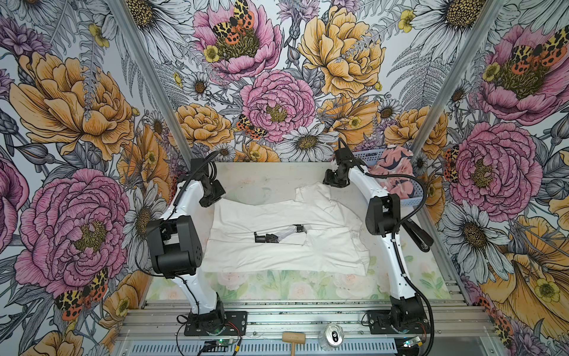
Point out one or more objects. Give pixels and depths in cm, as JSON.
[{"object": "aluminium front rail", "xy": [151, 321], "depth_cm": 78.1}]
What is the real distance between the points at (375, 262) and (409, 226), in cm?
23.1
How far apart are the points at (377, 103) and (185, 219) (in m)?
0.917
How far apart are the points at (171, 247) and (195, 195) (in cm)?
15.9
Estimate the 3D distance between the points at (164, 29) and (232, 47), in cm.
23.4
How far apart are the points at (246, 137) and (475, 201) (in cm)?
100.3
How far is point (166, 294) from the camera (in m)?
0.815
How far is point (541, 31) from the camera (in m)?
0.604
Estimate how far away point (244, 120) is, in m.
1.073
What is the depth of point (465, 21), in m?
0.777
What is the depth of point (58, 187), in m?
0.549
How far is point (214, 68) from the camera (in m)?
0.889
